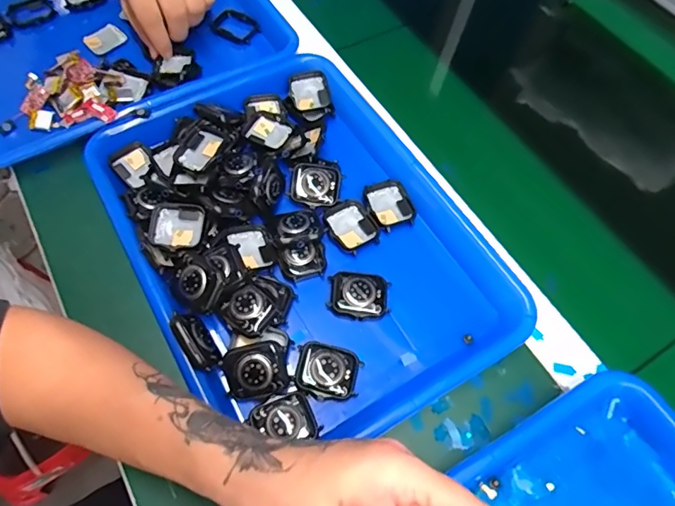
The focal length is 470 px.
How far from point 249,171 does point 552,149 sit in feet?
2.221

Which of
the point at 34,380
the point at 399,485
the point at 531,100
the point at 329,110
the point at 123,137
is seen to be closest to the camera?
the point at 399,485

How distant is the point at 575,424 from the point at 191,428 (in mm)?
263

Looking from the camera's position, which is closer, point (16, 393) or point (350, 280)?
point (16, 393)

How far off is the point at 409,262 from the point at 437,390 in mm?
109

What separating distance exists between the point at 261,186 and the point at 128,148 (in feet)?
0.438

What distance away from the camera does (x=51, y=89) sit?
16.86 inches

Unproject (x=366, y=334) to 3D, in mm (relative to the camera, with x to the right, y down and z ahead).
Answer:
(21, 62, 364)

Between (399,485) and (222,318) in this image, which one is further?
(222,318)

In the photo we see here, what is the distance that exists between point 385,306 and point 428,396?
0.074 meters

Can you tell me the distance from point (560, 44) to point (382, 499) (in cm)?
75.1

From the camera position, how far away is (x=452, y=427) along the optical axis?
34.3 cm

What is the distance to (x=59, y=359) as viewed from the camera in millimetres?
277

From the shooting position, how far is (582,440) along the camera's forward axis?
0.341m

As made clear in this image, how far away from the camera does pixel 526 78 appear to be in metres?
0.794

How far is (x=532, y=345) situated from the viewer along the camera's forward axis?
37.7cm

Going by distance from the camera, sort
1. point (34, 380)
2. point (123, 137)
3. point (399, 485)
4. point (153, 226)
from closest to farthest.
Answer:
point (399, 485), point (34, 380), point (153, 226), point (123, 137)

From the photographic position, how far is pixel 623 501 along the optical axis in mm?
327

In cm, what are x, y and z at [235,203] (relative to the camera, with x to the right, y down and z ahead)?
(-8.3, -4.0, 37.7)

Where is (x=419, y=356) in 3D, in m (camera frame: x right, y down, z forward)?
(0.061, 0.078, 0.360)

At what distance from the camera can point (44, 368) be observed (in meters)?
0.274

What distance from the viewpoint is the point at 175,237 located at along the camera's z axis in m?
0.362

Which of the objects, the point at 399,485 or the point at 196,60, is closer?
the point at 399,485
